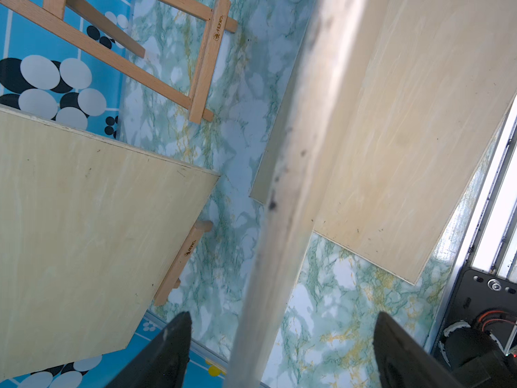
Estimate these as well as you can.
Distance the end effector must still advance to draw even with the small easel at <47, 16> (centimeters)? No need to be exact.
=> 27 centimeters
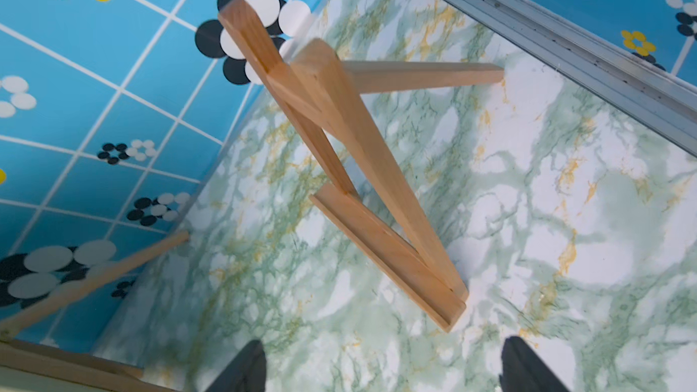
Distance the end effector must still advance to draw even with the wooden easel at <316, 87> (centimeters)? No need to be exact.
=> 7 centimeters
